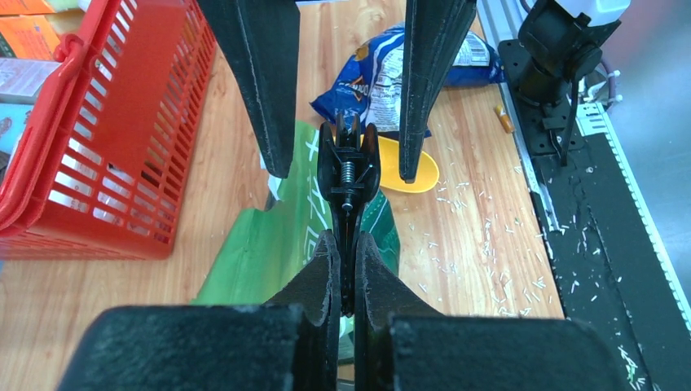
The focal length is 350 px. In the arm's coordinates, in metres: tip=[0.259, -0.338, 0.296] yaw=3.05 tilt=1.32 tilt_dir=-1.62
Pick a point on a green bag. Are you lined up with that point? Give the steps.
Green bag: pixel (267, 248)
Spot straight below the gripper: (348, 240)
Offset right in the picture ≈ -0.080 m
Offset up in the picture ≈ 0.033 m, ignoring height (the point only appears below the landing spot because of the viewpoint)
Picture right, in the arm's axes = (cos(yaw), sin(yaw)) = (cos(3.05), sin(3.05)) = (-0.996, 0.091)
Picture up, in the arm's axes = (-sin(yaw), cos(yaw)) = (-0.091, -0.996)
Move = offset right · picture right + offset up · picture up = -0.080 · (-0.996, 0.091) + 0.033 · (-0.091, -0.996) = (0.077, -0.040) m
Goal = tip + move = (0.259, -0.338) + (0.077, -0.040) = (0.336, -0.378) m
Distance to move = √(0.077² + (-0.040)²) = 0.087 m
Lined up (within 0.02 m)? 0.087 ≥ 0.02, so no
